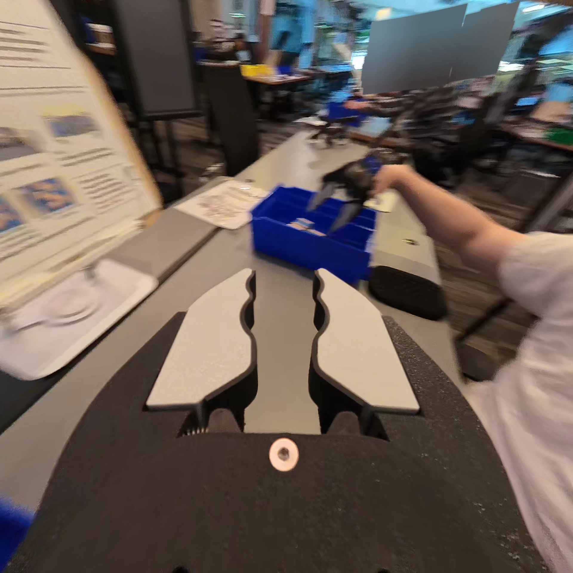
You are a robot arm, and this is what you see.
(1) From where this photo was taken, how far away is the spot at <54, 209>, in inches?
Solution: roughly 11 inches
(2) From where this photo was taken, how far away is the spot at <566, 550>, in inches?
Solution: roughly 10 inches
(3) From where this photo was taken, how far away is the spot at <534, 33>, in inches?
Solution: roughly 162 inches
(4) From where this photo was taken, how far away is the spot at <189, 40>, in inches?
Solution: roughly 30 inches
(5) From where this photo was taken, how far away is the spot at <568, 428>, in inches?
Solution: roughly 11 inches
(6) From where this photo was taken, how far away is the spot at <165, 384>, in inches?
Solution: roughly 3 inches
